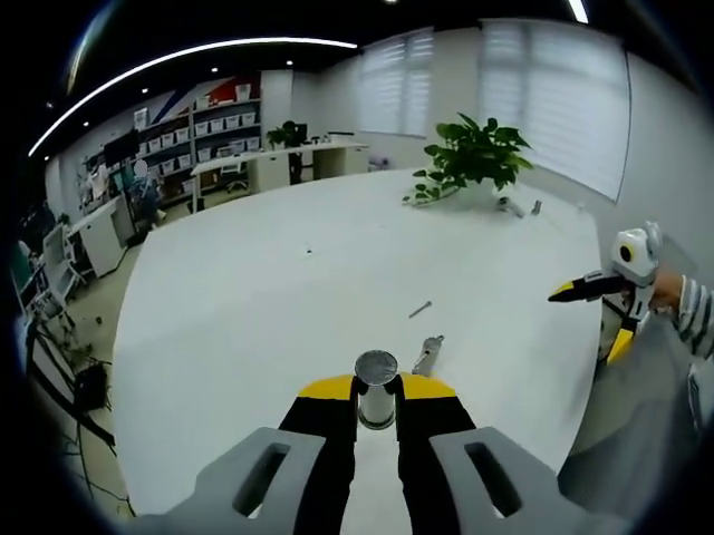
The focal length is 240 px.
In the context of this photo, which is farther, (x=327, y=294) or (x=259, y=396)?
(x=327, y=294)

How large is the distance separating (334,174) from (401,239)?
3181 mm

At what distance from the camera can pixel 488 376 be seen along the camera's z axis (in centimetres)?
26.4

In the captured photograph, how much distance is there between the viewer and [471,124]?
68.6 cm

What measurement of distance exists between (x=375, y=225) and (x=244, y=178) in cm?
423.5

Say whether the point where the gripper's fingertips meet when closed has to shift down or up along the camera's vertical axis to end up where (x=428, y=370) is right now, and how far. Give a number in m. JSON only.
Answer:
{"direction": "down", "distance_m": 0.054}

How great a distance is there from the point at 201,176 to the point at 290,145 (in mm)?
2216

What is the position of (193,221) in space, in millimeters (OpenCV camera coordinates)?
(-647, -185, 658)

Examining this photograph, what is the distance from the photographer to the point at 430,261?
1.605 ft

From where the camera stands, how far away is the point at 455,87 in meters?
2.08

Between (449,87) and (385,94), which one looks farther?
(385,94)

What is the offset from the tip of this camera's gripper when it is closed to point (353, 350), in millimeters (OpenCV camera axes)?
(-30, 44, 183)

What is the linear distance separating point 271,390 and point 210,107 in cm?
513.8

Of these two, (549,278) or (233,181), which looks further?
(233,181)

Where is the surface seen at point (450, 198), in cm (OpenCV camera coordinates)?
(30.4, -29.0, 87.0)

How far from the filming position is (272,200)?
2.646 ft

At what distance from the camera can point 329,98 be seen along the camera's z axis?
13.028 ft

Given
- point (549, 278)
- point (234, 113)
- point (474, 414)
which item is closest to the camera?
point (474, 414)

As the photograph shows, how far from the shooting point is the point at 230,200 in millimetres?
3214

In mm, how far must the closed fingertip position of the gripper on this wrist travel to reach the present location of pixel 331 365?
180

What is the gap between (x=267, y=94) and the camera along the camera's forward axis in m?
3.52

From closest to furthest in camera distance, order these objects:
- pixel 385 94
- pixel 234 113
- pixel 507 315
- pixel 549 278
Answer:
pixel 507 315 → pixel 549 278 → pixel 385 94 → pixel 234 113

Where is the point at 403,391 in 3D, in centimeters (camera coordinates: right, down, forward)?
(1.3, 4.9, 8.9)

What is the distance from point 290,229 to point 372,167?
3.56 metres

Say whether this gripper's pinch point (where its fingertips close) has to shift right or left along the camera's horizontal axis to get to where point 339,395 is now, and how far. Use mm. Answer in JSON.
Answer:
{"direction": "left", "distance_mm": 17}

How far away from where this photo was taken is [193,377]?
227mm

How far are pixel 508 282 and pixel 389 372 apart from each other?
0.43 metres
